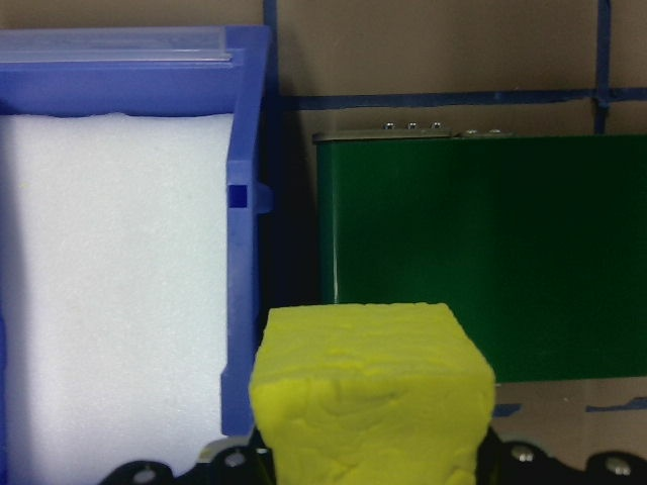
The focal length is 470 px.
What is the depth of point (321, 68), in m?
0.34
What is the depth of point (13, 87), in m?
0.28
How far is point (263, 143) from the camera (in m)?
0.34
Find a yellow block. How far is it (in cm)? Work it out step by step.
Location: (374, 394)
Edges: (251, 394), (493, 394)
Span in the image = 493 - 251 = 242 px
Physical span ≈ 6.5 cm
Depth = focal length * physical span / span in the image = 470 * 6.5 / 242 = 12.6 cm
